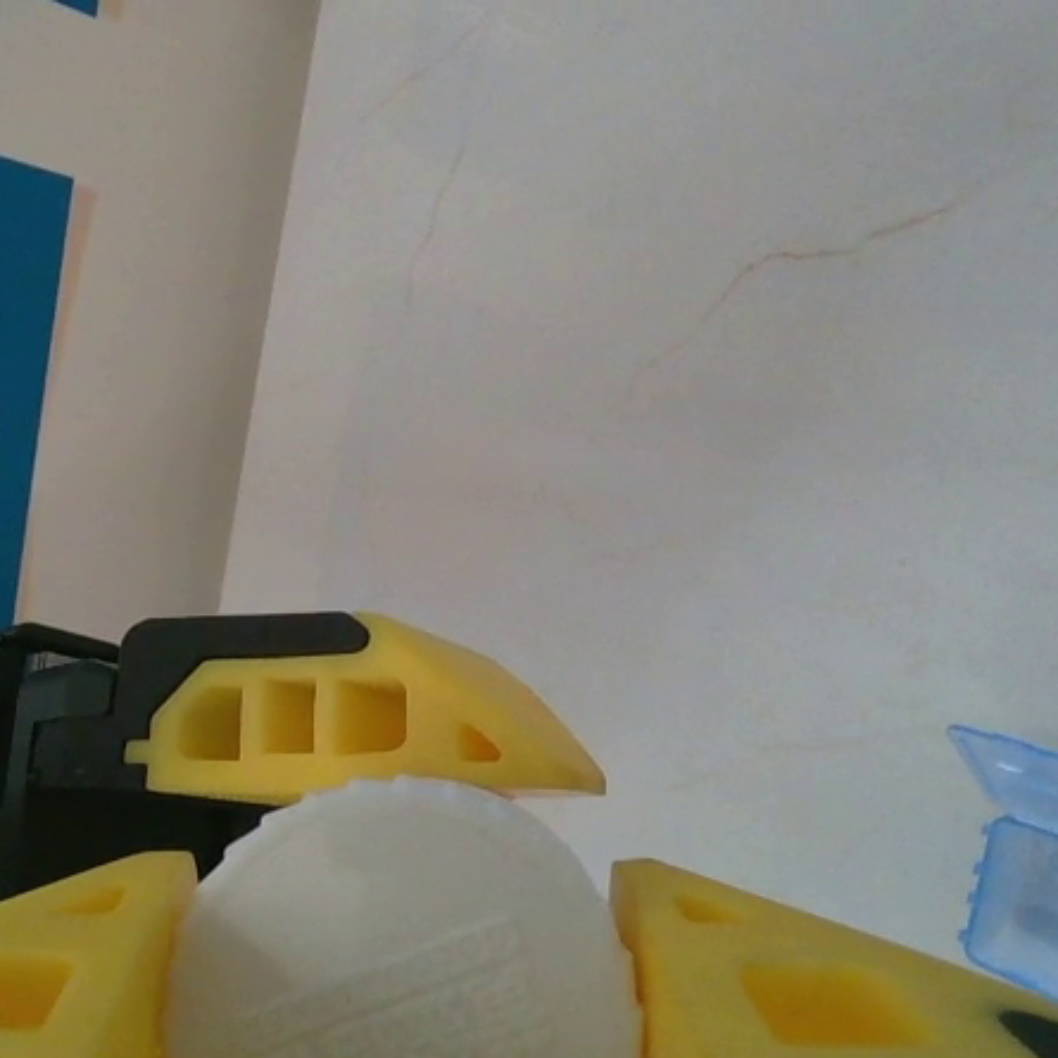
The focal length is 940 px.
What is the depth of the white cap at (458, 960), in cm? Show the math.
Real size ≈ 3.8 cm
Edge pixels: (174, 960), (628, 960)
Size in the image = 628 − 174 = 454 px
Depth = focal length × real size ÷ size in the image = 940 × 3.8 ÷ 454 = 7.9 cm
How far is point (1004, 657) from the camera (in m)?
0.25
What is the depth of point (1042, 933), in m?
0.23
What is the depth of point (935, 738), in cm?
26.4
